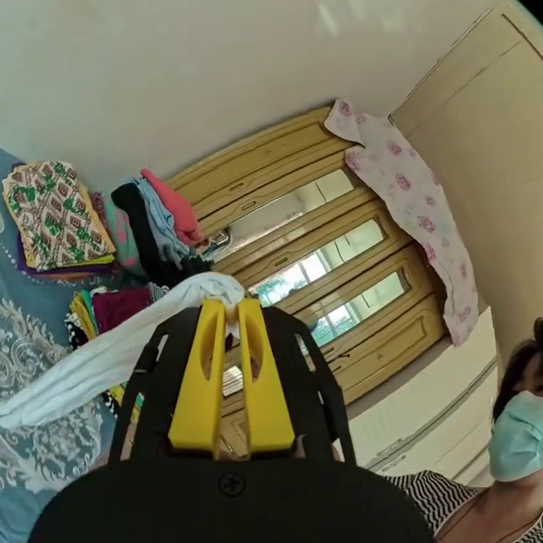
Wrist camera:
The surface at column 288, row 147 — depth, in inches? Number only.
65.5
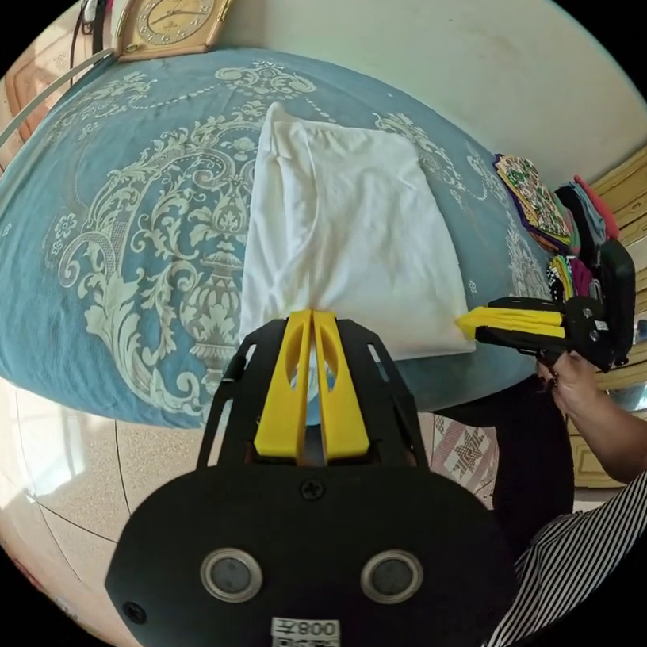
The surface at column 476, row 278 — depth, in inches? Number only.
16.1
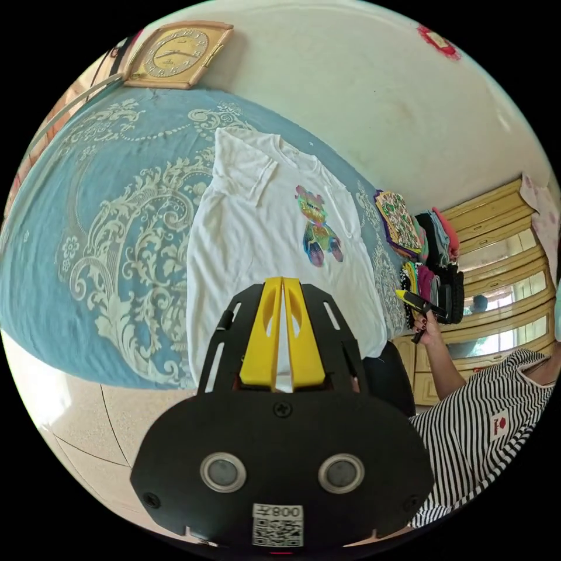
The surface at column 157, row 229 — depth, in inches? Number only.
10.1
